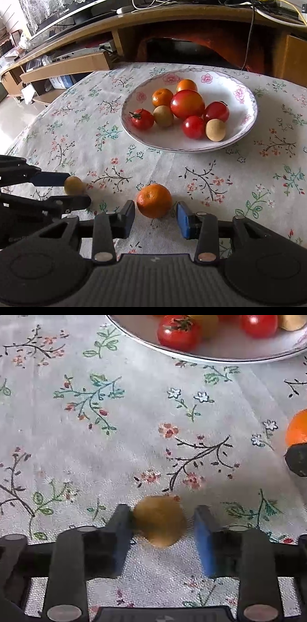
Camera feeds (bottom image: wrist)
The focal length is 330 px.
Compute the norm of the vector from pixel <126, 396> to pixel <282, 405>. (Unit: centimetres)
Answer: The distance is about 10.3 cm.
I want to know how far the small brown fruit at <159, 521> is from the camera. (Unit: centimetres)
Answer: Close to 15.1 cm.
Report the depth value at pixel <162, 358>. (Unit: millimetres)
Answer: It's about 229 mm away.
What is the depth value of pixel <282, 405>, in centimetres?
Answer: I'd estimate 20.6 cm.
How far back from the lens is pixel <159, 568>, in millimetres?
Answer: About 161 mm from the camera.
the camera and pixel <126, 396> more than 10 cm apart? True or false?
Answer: True.
